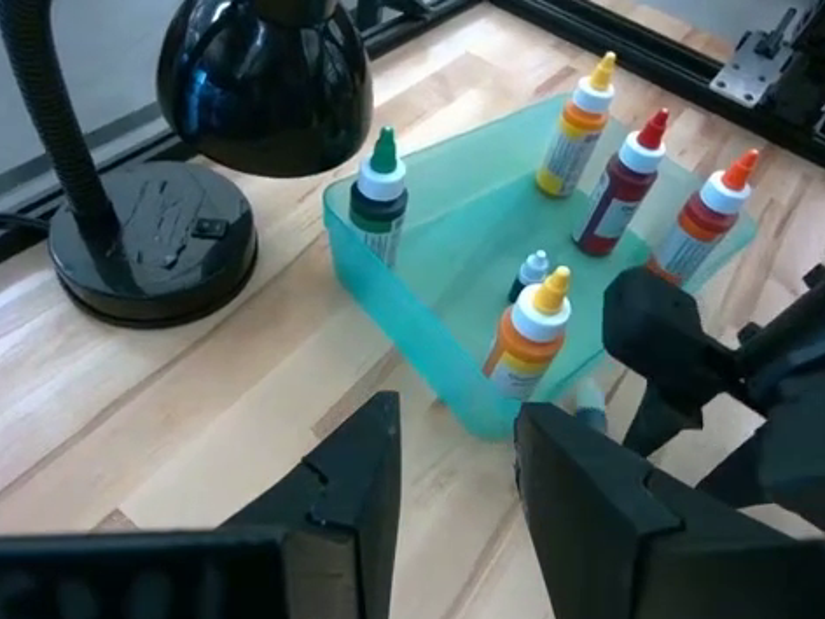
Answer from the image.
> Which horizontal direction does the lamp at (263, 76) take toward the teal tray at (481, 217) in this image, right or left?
right
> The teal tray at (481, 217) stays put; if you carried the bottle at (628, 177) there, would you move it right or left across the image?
left
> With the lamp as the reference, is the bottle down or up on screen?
down
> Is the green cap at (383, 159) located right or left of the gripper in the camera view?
left
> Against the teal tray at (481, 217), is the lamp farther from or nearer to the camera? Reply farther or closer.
closer
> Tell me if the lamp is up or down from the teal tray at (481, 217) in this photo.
up
